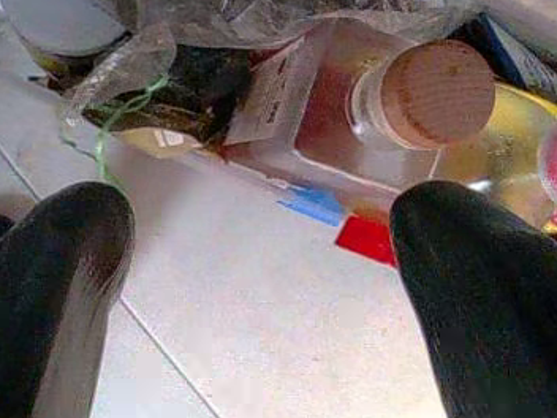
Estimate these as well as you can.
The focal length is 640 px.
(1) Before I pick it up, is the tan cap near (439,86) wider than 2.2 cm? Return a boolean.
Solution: true
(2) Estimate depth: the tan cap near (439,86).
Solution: 0.192 m
